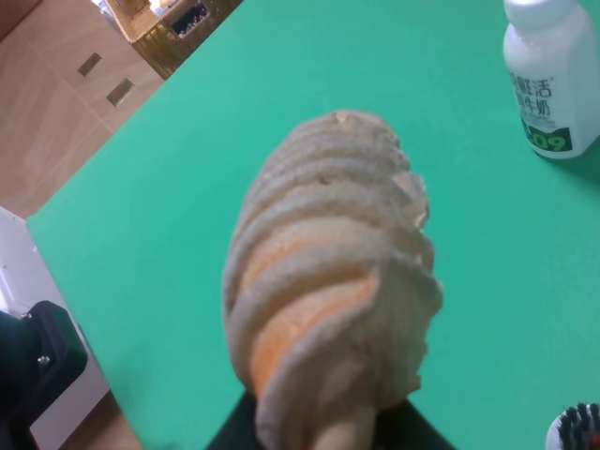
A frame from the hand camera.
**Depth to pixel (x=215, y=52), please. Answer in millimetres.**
It's about 812 mm away.

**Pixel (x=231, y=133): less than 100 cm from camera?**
Yes

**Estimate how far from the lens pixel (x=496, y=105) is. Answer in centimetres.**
Roughly 52.1 cm from the viewpoint.

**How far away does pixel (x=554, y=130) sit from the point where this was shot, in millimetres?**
That's 429 mm.

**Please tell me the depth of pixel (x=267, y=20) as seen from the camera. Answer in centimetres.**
The depth is 79.2 cm.

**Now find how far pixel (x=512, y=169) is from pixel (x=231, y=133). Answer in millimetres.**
roughly 344 mm

